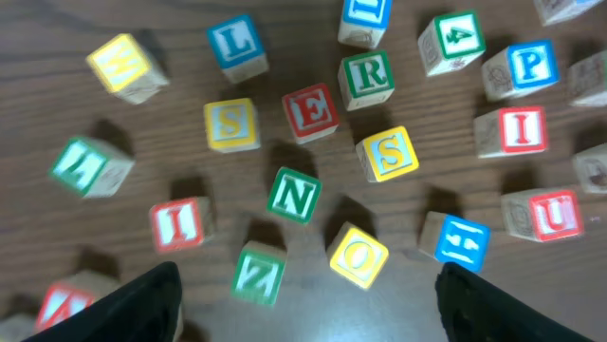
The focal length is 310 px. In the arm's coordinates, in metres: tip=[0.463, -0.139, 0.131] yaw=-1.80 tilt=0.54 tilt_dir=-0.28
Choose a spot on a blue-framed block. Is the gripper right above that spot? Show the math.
Blue-framed block: at (237, 47)
Where the gripper would land: (299, 232)
Offset right in the image ≈ -0.042 m
Offset up in the image ≈ 0.124 m
Image right, in the arm's axes = (cos(yaw), sin(yaw)) = (cos(-1.80), sin(-1.80)) = (-0.227, -0.974)
Image up, in the arm's axes = (-sin(yaw), cos(yaw)) = (0.974, -0.227)
Move = offset right · image right + offset up · image up = -0.042 · (-0.227, -0.974) + 0.124 · (0.974, -0.227) = (0.130, 0.013) m
New position = tip + move = (0.463, -0.139) + (0.130, 0.013) = (0.593, -0.126) m
Distance to move = √(0.130² + 0.013²) = 0.131 m
Lined up (within 0.02 m)? 0.131 ≥ 0.02, so no
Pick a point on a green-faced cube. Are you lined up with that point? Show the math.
Green-faced cube: at (91, 167)
Where the gripper would land: (299, 232)
Offset right in the image ≈ -0.134 m
Offset up in the image ≈ 0.044 m
Image right, in the arm's axes = (cos(yaw), sin(yaw)) = (cos(-1.80), sin(-1.80)) = (-0.227, -0.974)
Image up, in the arm's axes = (-sin(yaw), cos(yaw)) = (0.974, -0.227)
Move = offset right · image right + offset up · image up = -0.134 · (-0.227, -0.974) + 0.044 · (0.974, -0.227) = (0.073, 0.121) m
New position = tip + move = (0.463, -0.139) + (0.073, 0.121) = (0.536, -0.018) m
Distance to move = √(0.073² + 0.121²) = 0.141 m
Lined up (within 0.02 m)? 0.141 ≥ 0.02, so no
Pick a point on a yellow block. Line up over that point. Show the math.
Yellow block: at (119, 62)
Where the gripper would land: (299, 232)
Offset right in the image ≈ -0.120 m
Offset up in the image ≈ 0.114 m
Image right, in the arm's axes = (cos(yaw), sin(yaw)) = (cos(-1.80), sin(-1.80)) = (-0.227, -0.974)
Image up, in the arm's axes = (-sin(yaw), cos(yaw)) = (0.974, -0.227)
Move = offset right · image right + offset up · image up = -0.120 · (-0.227, -0.974) + 0.114 · (0.974, -0.227) = (0.138, 0.091) m
New position = tip + move = (0.463, -0.139) + (0.138, 0.091) = (0.601, -0.048) m
Distance to move = √(0.138² + 0.091²) = 0.165 m
Already lined up (within 0.02 m)? 0.165 ≥ 0.02, so no
